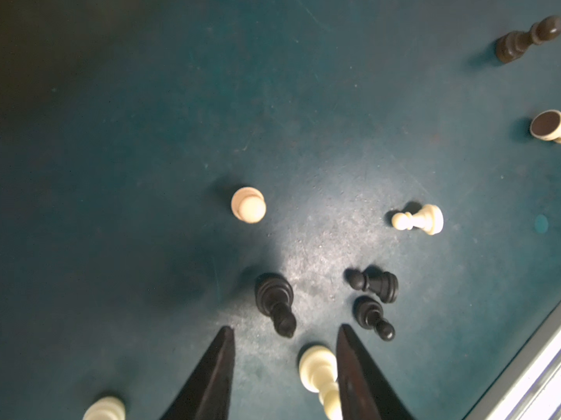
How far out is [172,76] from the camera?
4.63 inches

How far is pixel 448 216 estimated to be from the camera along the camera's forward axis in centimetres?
15.2

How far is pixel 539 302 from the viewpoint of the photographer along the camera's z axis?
171mm

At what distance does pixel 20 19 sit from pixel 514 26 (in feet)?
0.830

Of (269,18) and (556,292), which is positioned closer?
(269,18)

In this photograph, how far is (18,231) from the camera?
112 millimetres

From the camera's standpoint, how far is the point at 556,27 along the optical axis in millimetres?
126

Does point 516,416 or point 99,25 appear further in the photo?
point 516,416

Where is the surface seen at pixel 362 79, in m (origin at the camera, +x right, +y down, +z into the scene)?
(0.043, -0.065, 0.135)

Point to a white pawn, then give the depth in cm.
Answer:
(318, 369), 13.3 cm

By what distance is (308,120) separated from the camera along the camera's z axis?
13.1 cm

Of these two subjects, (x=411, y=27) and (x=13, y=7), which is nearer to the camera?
(x=13, y=7)

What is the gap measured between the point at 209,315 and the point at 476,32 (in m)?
0.208

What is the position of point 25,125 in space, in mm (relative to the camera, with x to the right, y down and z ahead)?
(-106, -33, 109)

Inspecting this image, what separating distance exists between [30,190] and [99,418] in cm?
9.6

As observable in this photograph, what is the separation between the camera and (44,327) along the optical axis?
117 millimetres

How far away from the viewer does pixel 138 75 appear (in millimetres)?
115
